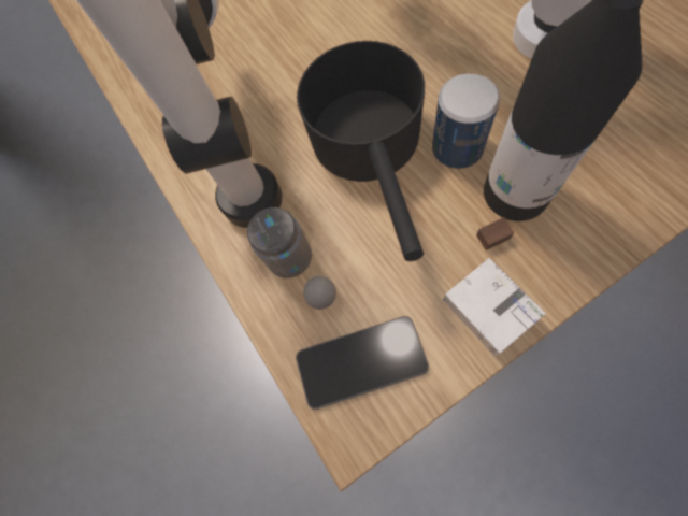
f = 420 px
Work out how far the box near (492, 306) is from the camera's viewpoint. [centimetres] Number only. 50.3
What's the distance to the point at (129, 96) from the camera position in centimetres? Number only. 72.9
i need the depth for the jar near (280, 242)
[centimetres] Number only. 49.1
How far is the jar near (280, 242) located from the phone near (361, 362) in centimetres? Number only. 17.8
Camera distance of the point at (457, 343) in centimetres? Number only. 52.2
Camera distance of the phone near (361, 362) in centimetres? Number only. 52.0
